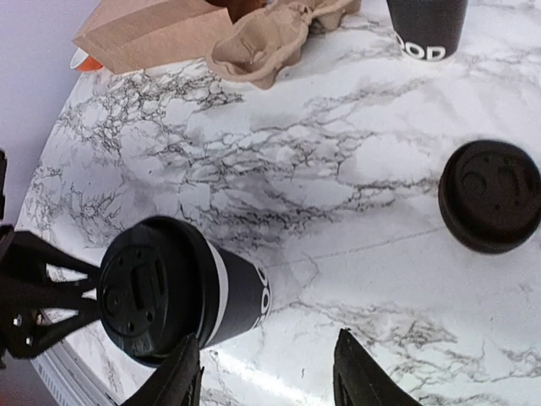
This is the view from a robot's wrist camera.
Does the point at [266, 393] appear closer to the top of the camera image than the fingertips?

No

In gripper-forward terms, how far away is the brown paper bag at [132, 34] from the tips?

36.6 centimetres

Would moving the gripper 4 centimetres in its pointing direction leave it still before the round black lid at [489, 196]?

Yes

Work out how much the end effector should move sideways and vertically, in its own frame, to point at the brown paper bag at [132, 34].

Left by 19.4 centimetres and up by 15.4 centimetres

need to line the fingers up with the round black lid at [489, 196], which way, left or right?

Right

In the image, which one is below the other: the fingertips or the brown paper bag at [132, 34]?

The fingertips

